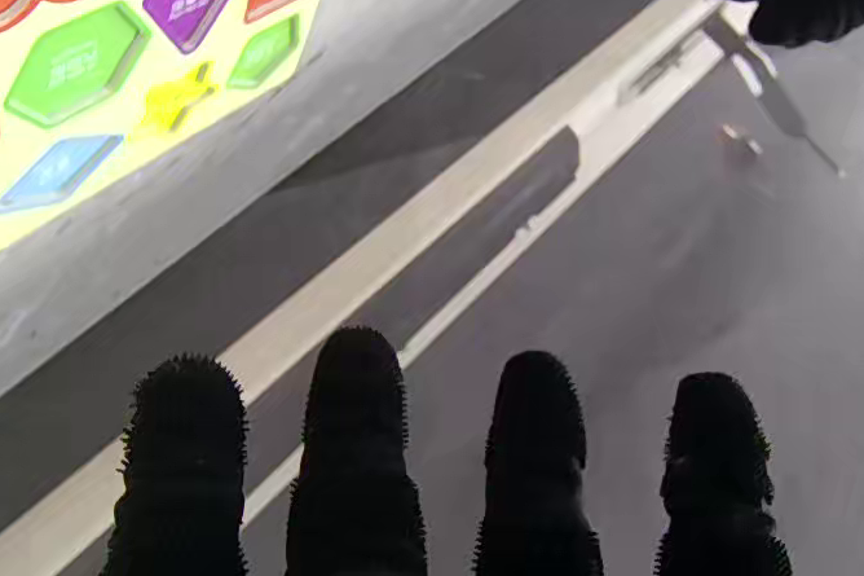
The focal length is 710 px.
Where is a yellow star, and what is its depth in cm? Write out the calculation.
Position in the image: (179, 95)
Edges: (141, 120), (214, 84)
Size in the image = √((214 − 141)² + (120 − 84)²) = 81 px
Actual size ≈ 3.8 cm
Depth = focal length × actual size ÷ size in the image = 710 × 3.8 ÷ 81 = 33.3 cm
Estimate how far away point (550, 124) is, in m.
0.693
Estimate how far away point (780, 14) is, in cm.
25.5
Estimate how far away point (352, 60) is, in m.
0.465
